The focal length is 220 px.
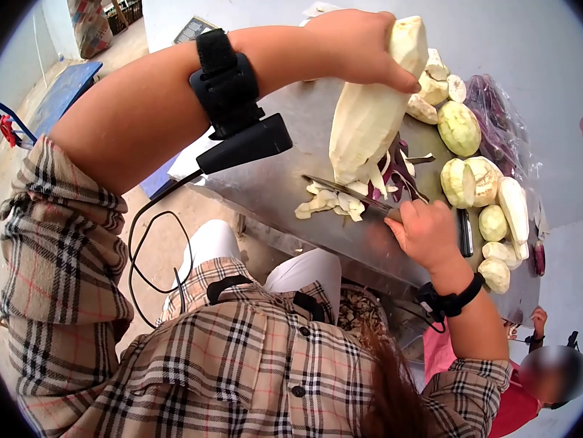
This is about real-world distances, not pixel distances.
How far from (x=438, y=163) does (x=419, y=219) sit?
0.813 ft

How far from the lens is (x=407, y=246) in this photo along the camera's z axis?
11.08 inches

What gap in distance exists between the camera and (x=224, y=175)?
10.58 inches

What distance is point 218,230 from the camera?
23.44 inches

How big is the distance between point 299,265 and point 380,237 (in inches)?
13.55

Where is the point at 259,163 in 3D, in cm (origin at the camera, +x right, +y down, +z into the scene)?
(-4.2, -7.2, 28.4)

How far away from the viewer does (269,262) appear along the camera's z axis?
103.1 centimetres

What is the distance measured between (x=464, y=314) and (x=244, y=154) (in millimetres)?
338

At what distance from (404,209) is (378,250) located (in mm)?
72

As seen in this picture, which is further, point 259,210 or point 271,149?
point 259,210

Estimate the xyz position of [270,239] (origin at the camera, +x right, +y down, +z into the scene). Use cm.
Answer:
(-8.0, 7.9, 86.0)

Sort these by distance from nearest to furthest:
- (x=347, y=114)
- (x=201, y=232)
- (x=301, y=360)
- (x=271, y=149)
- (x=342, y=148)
(x=271, y=149), (x=301, y=360), (x=347, y=114), (x=342, y=148), (x=201, y=232)

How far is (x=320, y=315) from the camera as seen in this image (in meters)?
0.341

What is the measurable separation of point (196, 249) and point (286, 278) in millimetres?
256

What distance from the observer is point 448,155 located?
43.3 cm

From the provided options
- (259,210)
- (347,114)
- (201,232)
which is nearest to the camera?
(347,114)

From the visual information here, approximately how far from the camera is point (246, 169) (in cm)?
27.7

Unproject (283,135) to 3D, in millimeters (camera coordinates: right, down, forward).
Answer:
(-6, -61, 156)

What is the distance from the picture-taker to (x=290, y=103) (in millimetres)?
324

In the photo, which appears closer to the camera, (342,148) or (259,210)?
(342,148)

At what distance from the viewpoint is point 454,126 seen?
0.376 m

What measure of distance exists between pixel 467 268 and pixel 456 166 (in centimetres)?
21.0
